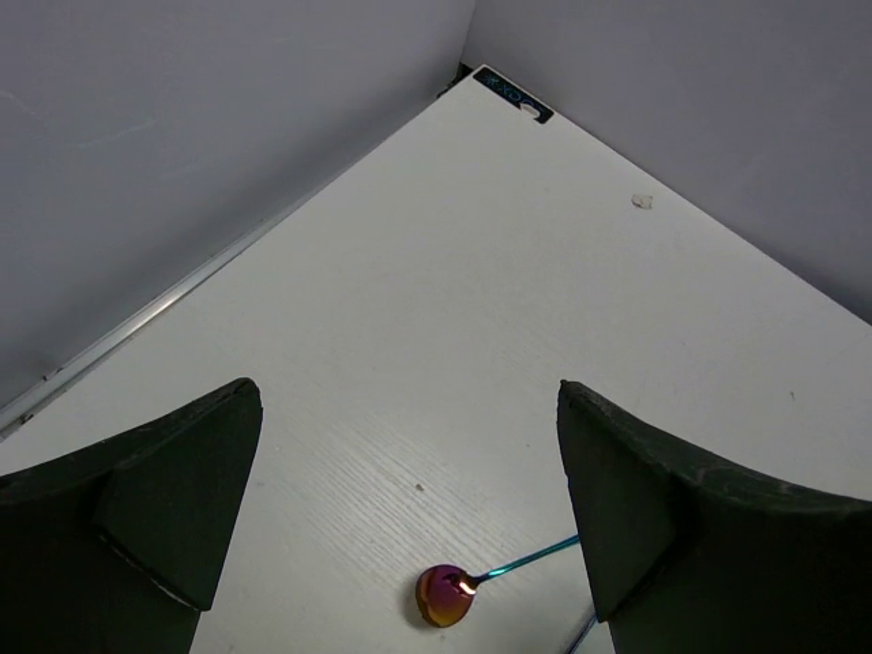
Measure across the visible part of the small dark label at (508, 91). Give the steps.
Actual span ~ 11.2 cm
Edge pixels: (477, 71), (549, 118)
Span in pixels = sqrt((549 - 477)**2 + (118 - 71)**2) = 86 px
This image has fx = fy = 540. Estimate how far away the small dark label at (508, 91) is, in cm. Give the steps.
Depth = focal length * actual span / span in pixels = 540 * 11.2 / 86 = 70.3 cm
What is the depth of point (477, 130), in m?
0.632
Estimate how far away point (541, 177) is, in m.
0.618
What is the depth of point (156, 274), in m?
0.478
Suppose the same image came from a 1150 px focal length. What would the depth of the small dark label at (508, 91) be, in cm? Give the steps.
Depth = focal length * actual span / span in pixels = 1150 * 11.2 / 86 = 149.8 cm
